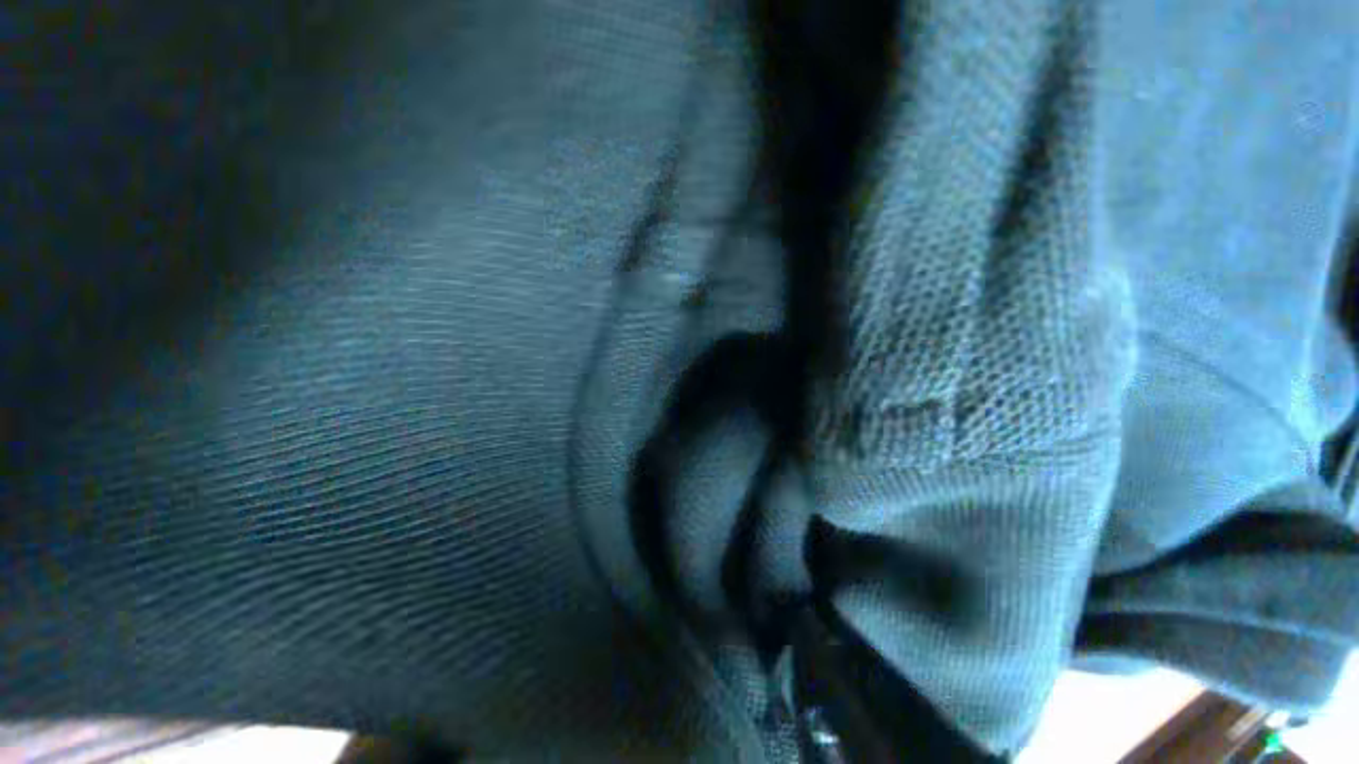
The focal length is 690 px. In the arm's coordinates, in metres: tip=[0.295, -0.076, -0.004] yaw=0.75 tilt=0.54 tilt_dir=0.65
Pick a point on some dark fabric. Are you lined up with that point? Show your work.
Dark fabric: pixel (587, 327)
Going straight down, the gripper lands at: (650, 594)
Gap right in the picture ≈ -0.001 m
Gap up in the picture ≈ 0.037 m
Picture right, in the arm's axes = (cos(yaw), sin(yaw)) = (cos(0.75), sin(0.75)) = (0.732, 0.682)
Picture up, in the arm's axes = (-sin(yaw), cos(yaw)) = (-0.682, 0.732)
Move = gap right · picture right + gap up · picture up = -0.001 · (0.732, 0.682) + 0.037 · (-0.682, 0.732) = (-0.026, 0.026) m
Goal = tip + move = (0.295, -0.076) + (-0.026, 0.026) = (0.269, -0.050) m
Distance to move = √((-0.026)² + 0.026²) = 0.037 m
Lined up (within 0.02 m)? 0.037 ≥ 0.02, so no
